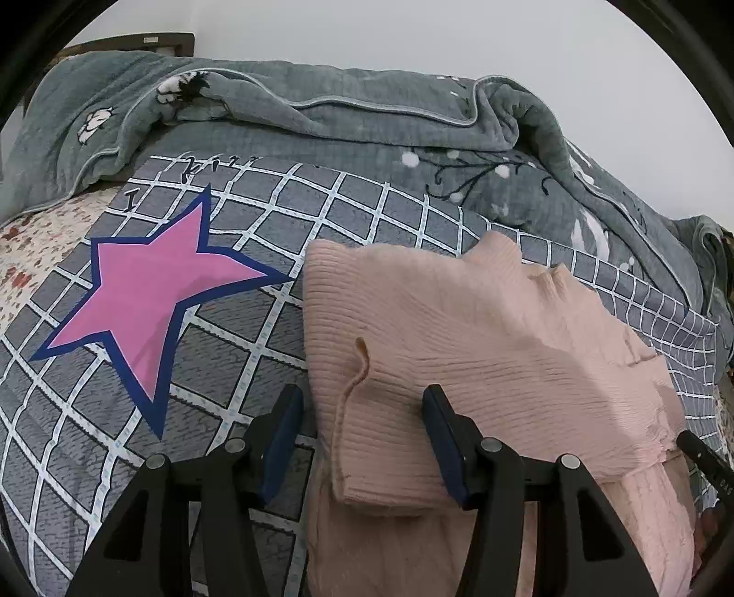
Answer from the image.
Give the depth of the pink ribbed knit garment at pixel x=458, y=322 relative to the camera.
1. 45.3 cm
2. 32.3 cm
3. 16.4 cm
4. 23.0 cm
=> 3. 16.4 cm
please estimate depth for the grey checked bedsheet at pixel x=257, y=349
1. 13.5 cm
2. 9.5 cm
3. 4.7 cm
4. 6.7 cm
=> 1. 13.5 cm
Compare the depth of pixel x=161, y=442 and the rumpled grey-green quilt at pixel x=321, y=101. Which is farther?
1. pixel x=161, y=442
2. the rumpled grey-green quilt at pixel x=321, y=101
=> 2. the rumpled grey-green quilt at pixel x=321, y=101
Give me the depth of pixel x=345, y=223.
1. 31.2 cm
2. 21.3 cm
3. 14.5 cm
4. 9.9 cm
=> 2. 21.3 cm
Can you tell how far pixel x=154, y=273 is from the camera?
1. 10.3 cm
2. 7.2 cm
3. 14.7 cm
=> 3. 14.7 cm
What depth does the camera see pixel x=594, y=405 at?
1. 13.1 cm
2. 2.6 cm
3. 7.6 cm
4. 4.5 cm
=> 1. 13.1 cm
